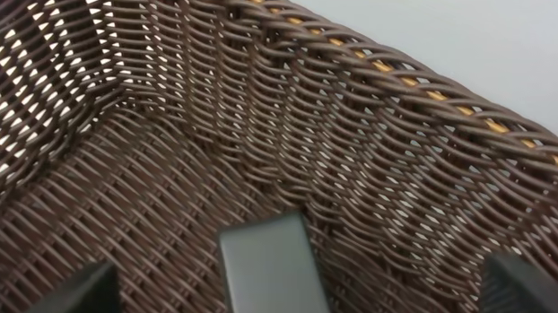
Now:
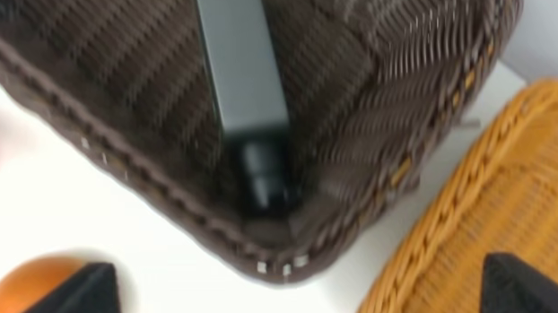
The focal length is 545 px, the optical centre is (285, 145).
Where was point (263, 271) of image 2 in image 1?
out of view
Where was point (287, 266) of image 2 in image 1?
out of view
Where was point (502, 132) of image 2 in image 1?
out of view
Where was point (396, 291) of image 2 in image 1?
out of view
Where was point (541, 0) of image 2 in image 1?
out of view
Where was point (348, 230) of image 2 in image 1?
out of view
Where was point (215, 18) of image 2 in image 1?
out of view
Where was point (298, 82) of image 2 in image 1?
out of view
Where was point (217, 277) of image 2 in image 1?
out of view
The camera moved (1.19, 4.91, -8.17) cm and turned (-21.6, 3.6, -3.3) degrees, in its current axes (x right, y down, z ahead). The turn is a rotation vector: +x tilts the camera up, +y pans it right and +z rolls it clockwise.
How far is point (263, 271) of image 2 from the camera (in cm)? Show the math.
In image 1: out of view, so can't triangulate
Estimated depth ≈ 22.3 cm
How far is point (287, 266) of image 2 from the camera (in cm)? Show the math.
In image 1: out of view, so can't triangulate
Estimated depth ≈ 22.3 cm
